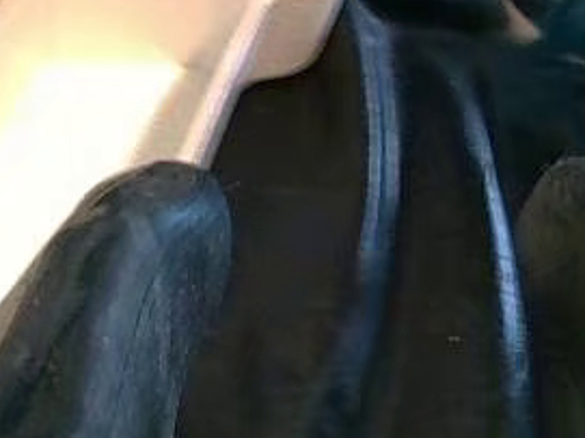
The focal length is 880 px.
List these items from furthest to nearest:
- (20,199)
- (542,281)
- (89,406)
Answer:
(20,199) → (542,281) → (89,406)

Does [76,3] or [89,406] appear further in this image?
[76,3]

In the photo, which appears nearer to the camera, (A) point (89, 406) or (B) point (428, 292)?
(A) point (89, 406)

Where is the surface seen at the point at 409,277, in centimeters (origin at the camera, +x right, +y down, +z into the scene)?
(2.4, 1.2, 18.3)

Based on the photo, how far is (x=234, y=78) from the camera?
179 millimetres

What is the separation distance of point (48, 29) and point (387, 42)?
0.09 meters

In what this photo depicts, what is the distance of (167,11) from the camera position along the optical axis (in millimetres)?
186

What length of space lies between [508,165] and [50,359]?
0.17m

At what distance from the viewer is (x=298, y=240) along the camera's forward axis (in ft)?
0.61

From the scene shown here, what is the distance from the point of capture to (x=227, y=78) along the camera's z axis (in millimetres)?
175

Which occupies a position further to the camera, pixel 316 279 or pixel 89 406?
pixel 316 279

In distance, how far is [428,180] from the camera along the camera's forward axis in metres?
0.20

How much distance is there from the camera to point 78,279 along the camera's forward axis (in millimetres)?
69

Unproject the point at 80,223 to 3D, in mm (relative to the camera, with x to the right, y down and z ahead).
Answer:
(-19, 0, 78)

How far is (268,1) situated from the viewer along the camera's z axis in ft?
0.63

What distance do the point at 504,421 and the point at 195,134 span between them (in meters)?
0.08

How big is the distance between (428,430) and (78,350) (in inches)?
4.22

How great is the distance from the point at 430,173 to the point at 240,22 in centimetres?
5.6

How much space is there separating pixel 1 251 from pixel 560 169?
0.301 feet

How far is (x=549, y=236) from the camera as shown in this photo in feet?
0.32

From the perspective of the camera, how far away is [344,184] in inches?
7.79

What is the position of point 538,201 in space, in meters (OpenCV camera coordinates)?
(0.028, -0.002, 0.101)

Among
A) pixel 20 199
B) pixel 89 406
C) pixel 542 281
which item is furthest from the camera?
pixel 20 199
